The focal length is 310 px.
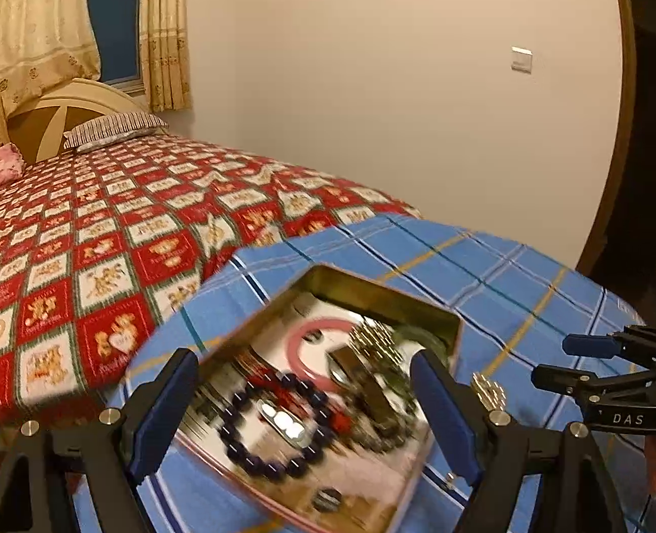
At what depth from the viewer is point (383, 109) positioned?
1369 millimetres

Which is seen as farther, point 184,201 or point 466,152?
point 466,152

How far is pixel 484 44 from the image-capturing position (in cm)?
90.5

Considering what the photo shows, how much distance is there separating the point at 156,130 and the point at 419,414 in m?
1.876

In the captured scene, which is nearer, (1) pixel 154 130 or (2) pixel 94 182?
(2) pixel 94 182

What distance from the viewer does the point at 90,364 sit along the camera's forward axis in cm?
23.2

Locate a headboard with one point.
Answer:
(47, 107)

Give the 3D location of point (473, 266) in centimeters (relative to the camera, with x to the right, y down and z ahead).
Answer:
(18.8, 0.0, 37.3)

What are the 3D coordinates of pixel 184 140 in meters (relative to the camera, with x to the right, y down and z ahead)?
(-0.643, -0.577, 1.225)

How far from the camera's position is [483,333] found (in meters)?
0.283

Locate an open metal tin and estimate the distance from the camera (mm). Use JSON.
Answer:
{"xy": [381, 290], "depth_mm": 272}

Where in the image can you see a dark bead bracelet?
(272, 429)

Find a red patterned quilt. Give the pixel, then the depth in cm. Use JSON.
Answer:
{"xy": [73, 249], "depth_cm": 36.9}

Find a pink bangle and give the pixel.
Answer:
[296, 343]

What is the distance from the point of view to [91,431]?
0.055 m

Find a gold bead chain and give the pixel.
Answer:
[374, 338]

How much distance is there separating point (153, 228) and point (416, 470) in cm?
46.7

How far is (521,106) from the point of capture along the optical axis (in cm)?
93.2

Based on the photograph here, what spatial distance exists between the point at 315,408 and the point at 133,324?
218 mm

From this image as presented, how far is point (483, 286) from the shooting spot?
0.344 meters

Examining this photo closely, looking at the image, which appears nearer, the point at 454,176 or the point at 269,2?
the point at 454,176

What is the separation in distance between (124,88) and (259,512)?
7.464ft

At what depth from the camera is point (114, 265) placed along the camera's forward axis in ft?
1.120
